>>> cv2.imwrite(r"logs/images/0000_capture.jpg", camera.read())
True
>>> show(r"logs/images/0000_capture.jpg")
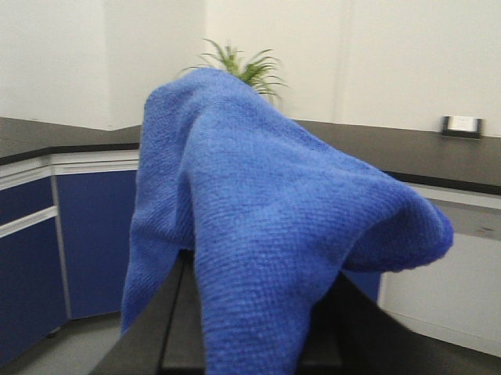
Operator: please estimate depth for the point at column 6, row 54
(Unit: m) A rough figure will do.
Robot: about 1.6 m
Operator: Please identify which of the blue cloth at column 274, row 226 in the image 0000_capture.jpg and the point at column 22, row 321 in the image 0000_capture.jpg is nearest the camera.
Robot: the blue cloth at column 274, row 226 in the image 0000_capture.jpg
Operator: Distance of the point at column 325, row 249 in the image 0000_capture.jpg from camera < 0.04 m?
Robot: no
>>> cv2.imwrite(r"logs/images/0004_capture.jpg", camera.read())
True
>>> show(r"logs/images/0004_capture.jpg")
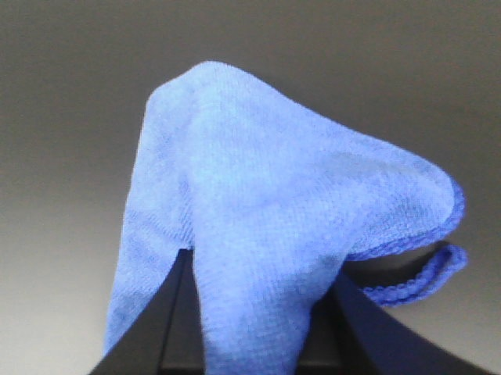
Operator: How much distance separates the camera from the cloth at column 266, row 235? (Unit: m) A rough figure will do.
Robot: about 0.1 m
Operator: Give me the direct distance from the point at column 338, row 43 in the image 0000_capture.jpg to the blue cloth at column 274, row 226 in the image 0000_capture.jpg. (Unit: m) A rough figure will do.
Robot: about 1.8 m
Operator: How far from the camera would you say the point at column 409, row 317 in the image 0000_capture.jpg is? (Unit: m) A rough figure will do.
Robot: about 1.6 m
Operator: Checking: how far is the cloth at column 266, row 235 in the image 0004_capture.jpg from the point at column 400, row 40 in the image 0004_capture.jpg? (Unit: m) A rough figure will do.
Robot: about 0.1 m
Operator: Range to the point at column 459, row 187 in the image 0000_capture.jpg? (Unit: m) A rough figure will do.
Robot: about 1.0 m
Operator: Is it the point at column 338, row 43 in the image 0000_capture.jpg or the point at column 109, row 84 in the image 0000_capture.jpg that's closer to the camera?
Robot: the point at column 109, row 84 in the image 0000_capture.jpg
